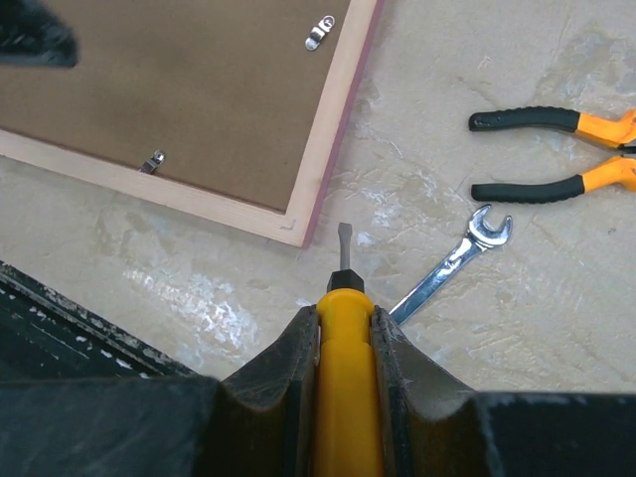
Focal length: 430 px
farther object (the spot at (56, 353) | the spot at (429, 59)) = spot at (56, 353)
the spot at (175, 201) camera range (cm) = 26.7
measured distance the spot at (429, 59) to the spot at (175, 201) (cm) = 17.6
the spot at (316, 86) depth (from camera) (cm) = 26.7
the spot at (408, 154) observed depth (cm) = 25.7
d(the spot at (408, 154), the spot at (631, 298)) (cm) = 15.3
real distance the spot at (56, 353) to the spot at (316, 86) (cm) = 24.5
